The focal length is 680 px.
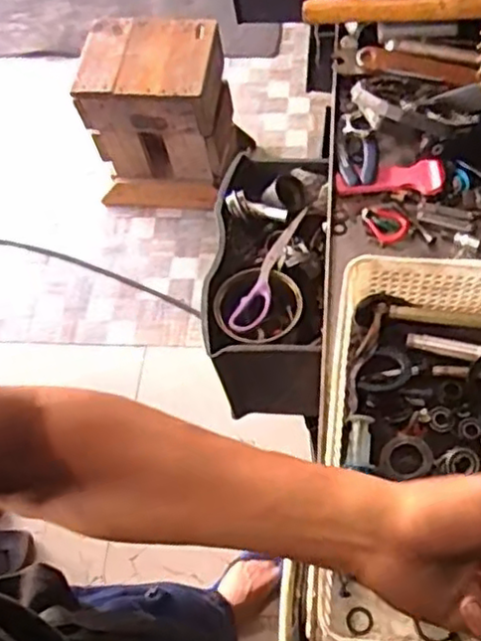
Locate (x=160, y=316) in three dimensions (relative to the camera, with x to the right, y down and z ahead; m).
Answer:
(-0.191, -0.008, 1.733)

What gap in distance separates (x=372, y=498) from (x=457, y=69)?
1.969 feet

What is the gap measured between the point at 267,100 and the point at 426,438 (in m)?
1.647

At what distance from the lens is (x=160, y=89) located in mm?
1514

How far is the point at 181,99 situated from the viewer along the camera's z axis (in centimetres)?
153.6

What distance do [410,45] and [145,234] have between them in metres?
1.152

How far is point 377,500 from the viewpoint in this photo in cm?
37.7

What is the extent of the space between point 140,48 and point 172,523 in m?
1.428

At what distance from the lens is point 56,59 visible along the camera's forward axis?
2211 mm

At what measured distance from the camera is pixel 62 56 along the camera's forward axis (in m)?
2.199

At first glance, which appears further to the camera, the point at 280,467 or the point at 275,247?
the point at 275,247

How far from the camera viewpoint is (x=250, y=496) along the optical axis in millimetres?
391

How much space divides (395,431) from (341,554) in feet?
0.765

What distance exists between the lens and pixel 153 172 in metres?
1.818

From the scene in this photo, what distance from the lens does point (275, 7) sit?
4.852ft

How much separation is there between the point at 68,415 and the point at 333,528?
0.168 meters

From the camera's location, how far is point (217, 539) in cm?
40.6

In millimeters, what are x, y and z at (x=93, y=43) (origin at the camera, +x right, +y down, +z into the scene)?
(-325, -633, 1614)

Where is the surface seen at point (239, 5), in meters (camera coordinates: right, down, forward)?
(0.006, -0.668, 1.472)
